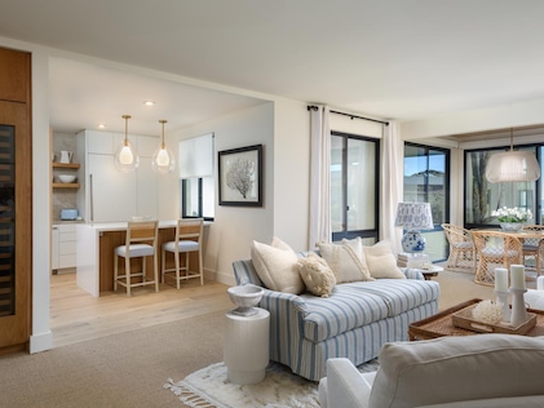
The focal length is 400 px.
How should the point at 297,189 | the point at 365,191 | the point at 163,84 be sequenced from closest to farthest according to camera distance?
the point at 163,84 < the point at 297,189 < the point at 365,191

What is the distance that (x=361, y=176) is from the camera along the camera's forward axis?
6398mm

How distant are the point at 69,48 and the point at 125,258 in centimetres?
277

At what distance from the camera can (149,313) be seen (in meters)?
4.28

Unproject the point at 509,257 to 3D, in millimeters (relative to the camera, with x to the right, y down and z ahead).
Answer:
(3350, 759, 5915)

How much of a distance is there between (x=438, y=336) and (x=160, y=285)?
4118 mm

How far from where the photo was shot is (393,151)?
21.3 feet

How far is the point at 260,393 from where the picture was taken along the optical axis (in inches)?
101

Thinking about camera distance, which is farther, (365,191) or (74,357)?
(365,191)

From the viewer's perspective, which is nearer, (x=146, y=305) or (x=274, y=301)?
(x=274, y=301)

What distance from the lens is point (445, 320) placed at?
2.76 meters

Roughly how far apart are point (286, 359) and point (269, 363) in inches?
10.2

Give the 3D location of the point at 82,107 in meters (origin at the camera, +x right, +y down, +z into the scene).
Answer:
(-2.52, -1.27, 5.05)

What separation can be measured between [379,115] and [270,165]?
7.33 ft

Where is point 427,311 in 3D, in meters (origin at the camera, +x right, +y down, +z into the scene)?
(1.35, 0.95, 3.62)

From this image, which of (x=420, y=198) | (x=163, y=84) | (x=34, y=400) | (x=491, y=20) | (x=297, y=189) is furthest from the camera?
(x=420, y=198)

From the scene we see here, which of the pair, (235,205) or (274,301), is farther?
(235,205)

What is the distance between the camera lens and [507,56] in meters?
3.67

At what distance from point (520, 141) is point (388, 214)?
9.19ft

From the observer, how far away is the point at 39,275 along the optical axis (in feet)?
10.4

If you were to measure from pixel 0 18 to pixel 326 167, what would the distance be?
392 cm

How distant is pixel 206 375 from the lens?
9.15 ft

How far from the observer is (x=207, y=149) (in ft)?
20.3
